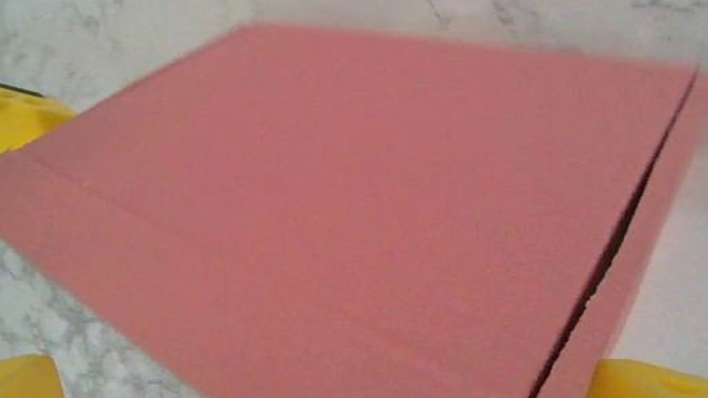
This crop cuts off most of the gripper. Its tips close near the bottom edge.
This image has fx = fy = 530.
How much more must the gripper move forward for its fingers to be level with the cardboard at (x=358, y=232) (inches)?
About 1.3 in.

